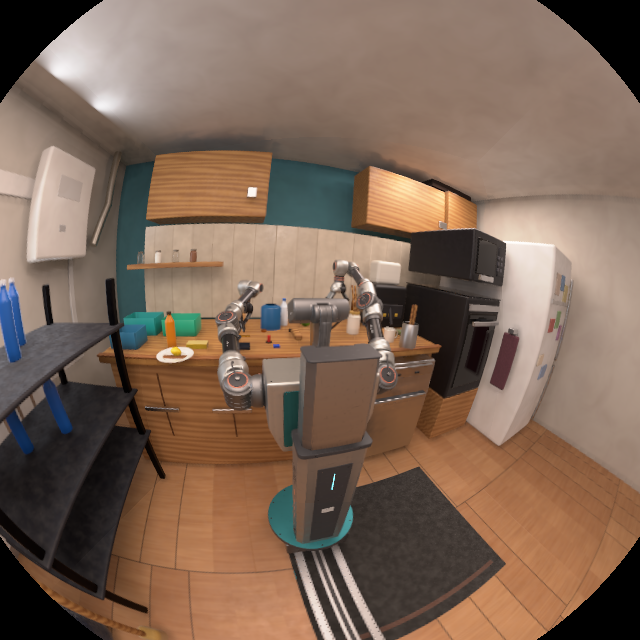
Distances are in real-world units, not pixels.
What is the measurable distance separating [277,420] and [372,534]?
3.525 ft

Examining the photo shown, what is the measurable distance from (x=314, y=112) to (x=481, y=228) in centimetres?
269.5

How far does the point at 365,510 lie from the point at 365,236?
7.286 feet

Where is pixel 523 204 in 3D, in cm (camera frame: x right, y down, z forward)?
(252.9, -143.5, 184.8)

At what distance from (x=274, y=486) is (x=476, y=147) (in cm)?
311.1

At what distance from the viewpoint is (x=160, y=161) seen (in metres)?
1.414

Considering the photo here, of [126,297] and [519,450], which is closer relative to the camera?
[519,450]

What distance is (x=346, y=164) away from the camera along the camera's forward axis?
2308 millimetres

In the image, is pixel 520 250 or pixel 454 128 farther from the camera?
pixel 520 250

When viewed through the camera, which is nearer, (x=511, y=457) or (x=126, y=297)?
(x=511, y=457)

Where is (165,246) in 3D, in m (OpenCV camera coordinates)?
(-1.302, -0.619, 1.596)

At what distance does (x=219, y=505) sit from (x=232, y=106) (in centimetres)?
276.9

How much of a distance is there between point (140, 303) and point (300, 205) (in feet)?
7.274

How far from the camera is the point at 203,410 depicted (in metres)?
1.242

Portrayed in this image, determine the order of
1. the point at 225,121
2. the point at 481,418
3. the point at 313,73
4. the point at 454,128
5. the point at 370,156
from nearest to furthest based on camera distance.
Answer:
the point at 313,73, the point at 454,128, the point at 225,121, the point at 481,418, the point at 370,156

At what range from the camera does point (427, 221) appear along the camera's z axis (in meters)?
2.322

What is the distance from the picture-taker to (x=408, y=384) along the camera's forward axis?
1.476 meters

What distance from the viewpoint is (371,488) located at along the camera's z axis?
4.203 feet

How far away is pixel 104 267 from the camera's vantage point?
1716 millimetres

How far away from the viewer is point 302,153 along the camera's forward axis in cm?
207.8

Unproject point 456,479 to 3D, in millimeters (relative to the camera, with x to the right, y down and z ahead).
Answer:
(1045, 1221, 1272)

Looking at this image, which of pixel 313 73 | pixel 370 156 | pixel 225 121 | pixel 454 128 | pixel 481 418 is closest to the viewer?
pixel 313 73

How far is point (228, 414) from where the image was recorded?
1296 millimetres
